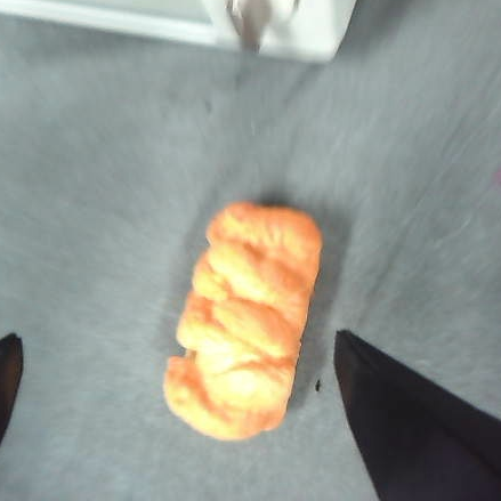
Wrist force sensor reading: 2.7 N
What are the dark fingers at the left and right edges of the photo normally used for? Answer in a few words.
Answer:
gripping objects
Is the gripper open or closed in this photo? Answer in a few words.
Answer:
it is open
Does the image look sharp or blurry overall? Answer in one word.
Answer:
blurry
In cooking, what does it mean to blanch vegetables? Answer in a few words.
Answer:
boil briefly, then cool quickly
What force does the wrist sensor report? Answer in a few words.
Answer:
2.7 N
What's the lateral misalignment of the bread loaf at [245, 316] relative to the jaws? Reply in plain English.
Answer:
Should be 2.9 cm right.
